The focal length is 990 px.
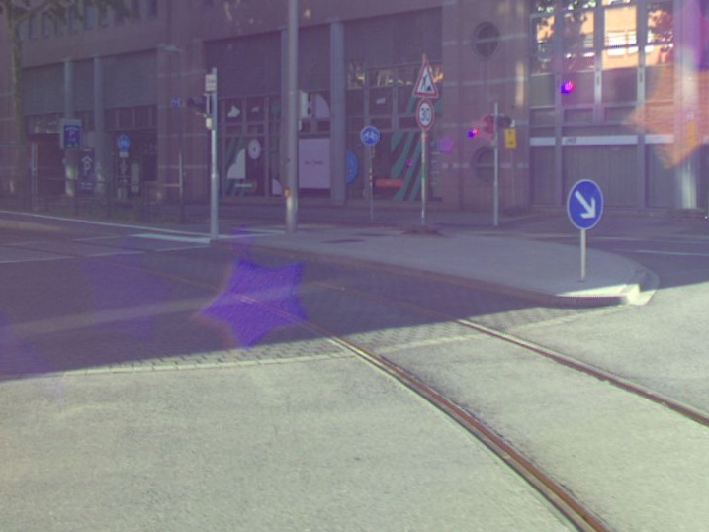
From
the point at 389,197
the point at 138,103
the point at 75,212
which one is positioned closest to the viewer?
the point at 75,212

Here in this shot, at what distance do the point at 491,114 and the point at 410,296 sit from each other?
71.0 feet

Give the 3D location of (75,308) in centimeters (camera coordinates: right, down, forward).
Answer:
(-277, 40, 987)

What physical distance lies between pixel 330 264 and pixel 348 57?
23472mm

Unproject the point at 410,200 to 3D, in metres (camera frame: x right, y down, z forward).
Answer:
(1.95, -2.24, 34.22)

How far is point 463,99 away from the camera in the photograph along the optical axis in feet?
106

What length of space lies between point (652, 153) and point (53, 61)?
111 ft

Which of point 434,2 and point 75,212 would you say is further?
point 434,2

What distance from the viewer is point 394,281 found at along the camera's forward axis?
12.2 m

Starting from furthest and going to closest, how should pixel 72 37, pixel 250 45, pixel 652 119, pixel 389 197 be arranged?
1. pixel 72 37
2. pixel 250 45
3. pixel 389 197
4. pixel 652 119

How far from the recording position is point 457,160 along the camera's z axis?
32.7 metres

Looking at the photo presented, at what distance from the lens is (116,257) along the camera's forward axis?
15.1 meters

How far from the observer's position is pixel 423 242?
1603 centimetres

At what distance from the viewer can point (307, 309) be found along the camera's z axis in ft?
33.0

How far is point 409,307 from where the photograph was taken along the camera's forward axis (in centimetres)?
1016

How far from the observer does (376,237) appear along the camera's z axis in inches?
680

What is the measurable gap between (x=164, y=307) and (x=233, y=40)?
1274 inches

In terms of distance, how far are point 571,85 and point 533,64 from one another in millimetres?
1582

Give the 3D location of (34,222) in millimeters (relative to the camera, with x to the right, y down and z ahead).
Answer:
(-7434, -967, 22911)

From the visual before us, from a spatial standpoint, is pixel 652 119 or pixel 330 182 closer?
pixel 652 119

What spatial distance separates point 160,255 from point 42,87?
39925mm

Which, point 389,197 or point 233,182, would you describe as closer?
point 389,197

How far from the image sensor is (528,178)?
3103 cm
